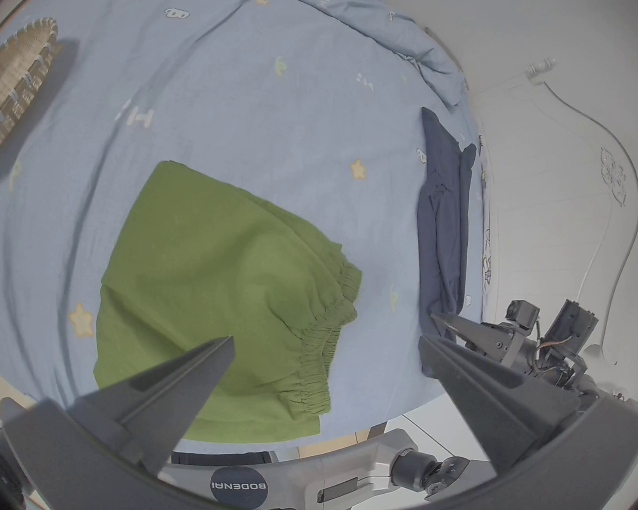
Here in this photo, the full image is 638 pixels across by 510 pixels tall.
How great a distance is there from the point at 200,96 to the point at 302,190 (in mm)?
195

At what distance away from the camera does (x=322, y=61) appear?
0.963 ft

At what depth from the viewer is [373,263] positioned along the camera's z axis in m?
0.33

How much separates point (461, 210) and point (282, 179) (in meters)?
0.53

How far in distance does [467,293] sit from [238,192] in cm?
65.6

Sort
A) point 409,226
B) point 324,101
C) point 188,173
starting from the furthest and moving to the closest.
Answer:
point 409,226 > point 324,101 > point 188,173

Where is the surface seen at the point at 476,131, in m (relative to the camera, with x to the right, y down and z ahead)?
(0.751, -0.586, 0.694)

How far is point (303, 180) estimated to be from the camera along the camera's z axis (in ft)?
0.89

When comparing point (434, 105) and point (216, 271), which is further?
point (434, 105)

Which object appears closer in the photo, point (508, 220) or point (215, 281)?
point (215, 281)

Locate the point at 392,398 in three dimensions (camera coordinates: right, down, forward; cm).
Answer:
(14.6, 29.6, 34.7)

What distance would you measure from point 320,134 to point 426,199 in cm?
28.2

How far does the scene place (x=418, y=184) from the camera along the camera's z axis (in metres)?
0.41

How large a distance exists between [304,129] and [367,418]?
51.6 cm

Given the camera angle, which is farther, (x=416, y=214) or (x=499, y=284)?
(x=499, y=284)

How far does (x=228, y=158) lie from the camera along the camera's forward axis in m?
0.22

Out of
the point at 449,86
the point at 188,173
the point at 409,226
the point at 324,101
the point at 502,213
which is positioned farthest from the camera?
the point at 502,213

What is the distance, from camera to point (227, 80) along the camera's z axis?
212mm

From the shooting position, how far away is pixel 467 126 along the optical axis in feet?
2.12

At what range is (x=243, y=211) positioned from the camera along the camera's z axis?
0.689ft

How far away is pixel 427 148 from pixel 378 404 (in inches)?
23.55

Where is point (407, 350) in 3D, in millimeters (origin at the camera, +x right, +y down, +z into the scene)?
(179, 196, 368)

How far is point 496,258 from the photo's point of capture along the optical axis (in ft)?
1.98
